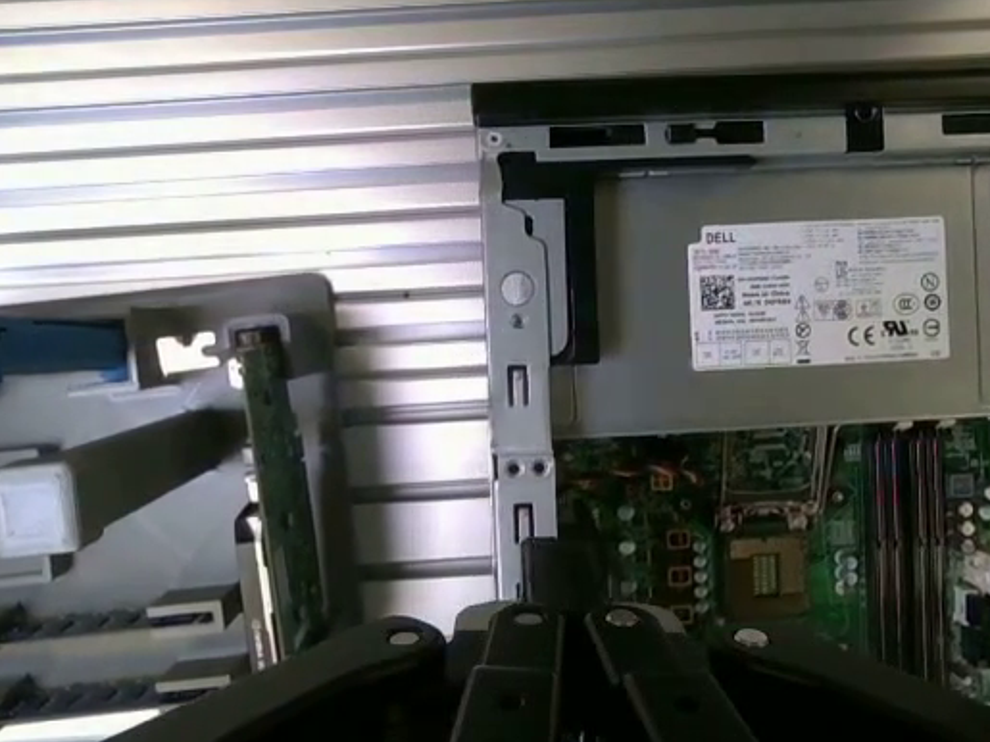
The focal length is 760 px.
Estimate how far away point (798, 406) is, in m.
0.23
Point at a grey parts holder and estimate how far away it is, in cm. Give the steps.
Position in the image: (77, 633)
Edge pixels: (104, 298), (149, 705)
Span in pixels = sqrt((149 - 104)**2 + (705 - 298)**2) = 409 px
Real span ~ 19.6 cm
Distance = focal length * real span / span in pixels = 760 * 19.6 / 409 = 36.4 cm
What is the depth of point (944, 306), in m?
0.23
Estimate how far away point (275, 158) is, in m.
0.38
